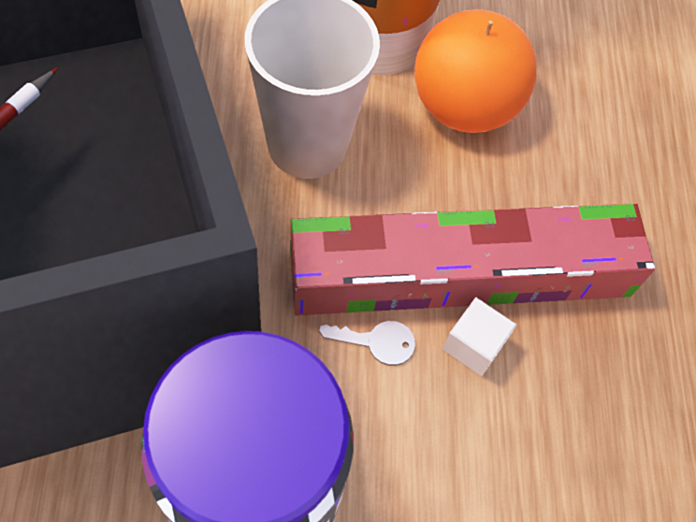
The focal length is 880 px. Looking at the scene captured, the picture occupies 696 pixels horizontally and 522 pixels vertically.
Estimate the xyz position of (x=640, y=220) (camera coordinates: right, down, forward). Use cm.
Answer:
(16.2, -2.3, 48.5)

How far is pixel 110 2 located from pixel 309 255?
0.674ft

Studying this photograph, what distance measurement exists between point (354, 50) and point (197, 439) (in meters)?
0.259

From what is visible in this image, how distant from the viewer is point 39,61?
1.796 ft

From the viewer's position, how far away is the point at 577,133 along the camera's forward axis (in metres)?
0.555

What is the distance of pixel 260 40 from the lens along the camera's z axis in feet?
1.537

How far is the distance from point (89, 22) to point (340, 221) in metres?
0.207

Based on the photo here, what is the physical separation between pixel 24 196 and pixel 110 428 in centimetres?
15.3

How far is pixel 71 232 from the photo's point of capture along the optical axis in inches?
19.56

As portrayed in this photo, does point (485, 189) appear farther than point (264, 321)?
Yes

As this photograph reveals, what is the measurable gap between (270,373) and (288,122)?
190 millimetres

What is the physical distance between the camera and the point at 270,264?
50.0cm

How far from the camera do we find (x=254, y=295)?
35.0 cm

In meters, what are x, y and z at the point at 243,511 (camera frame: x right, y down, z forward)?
(-0.035, 0.084, 0.293)

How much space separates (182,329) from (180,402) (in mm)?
55

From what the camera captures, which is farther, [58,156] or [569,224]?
[58,156]

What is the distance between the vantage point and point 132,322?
337mm

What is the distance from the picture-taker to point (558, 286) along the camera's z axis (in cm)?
48.2

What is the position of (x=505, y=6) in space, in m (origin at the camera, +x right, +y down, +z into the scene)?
(0.108, -0.174, 0.598)

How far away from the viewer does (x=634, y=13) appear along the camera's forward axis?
1.979 feet
